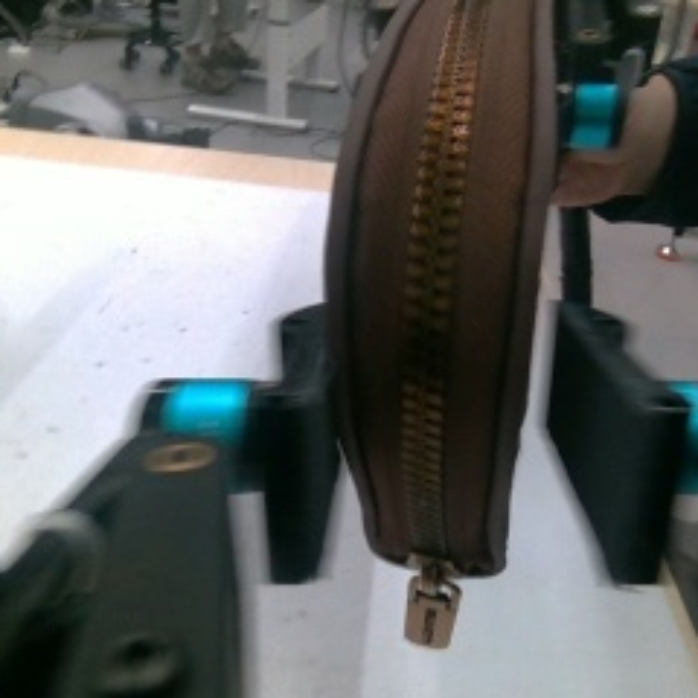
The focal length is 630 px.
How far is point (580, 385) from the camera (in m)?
0.096
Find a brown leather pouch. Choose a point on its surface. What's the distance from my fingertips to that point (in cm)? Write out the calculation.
Where the fingertips would meet: at (447, 383), depth: about 11.2 cm
Brown leather pouch: at (446, 164), depth: about 8.0 cm
Ahead = object depth - fingertip depth = 8.0 - 11.2 = -3.2 cm
Right of the fingertips: about -0.3 cm
Down from the fingertips: about -3.0 cm
Straight-line distance = sqrt(ahead^2 + right^2 + down^2) = sqrt((-3.2)^2 + (-0.3)^2 + (-3.0)^2) = 4.4 cm
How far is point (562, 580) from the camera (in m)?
0.212
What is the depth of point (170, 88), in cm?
285.1
